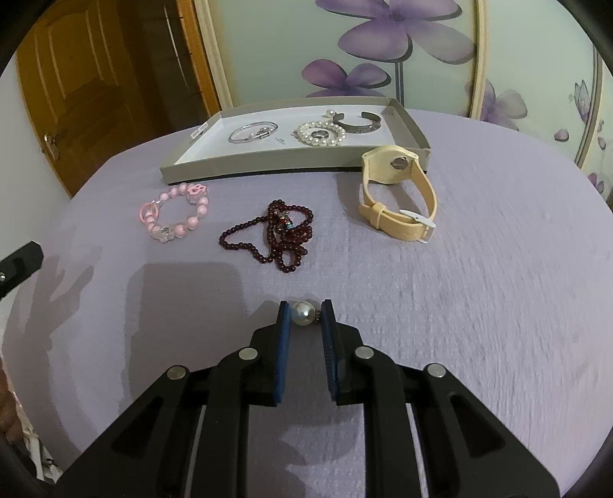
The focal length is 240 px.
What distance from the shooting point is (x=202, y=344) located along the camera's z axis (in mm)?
125

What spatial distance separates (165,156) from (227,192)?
0.701ft

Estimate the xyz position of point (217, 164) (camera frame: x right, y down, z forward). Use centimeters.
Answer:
(-9.2, -8.8, 22.2)

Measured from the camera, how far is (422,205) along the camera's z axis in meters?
0.18

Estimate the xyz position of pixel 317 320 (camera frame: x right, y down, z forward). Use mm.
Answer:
(6, 40, 127)

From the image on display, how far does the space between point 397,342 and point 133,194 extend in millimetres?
353

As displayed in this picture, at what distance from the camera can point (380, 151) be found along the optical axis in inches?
6.58

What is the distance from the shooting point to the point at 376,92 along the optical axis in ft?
1.91

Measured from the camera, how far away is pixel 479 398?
0.08 meters

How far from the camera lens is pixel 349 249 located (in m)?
0.16

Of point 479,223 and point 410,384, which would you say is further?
point 479,223

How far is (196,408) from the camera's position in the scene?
6.2 cm

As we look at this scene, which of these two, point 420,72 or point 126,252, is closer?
point 126,252

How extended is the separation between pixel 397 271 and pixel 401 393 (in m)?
0.09

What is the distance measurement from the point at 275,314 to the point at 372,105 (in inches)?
13.45

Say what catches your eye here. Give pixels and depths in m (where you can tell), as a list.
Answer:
- dark metal open cuff [360, 122]: 0.293 m
- pink flower charm [197, 190]: 0.212 m
- coiled white pearl bracelet [322, 134]
- buckled strap [398, 195]: 0.187 m
- lilac textured tablecloth [479, 307]: 0.116 m
- small charm [252, 132]: 0.307 m

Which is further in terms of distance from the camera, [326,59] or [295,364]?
[326,59]

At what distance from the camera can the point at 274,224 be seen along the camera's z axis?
0.578 feet
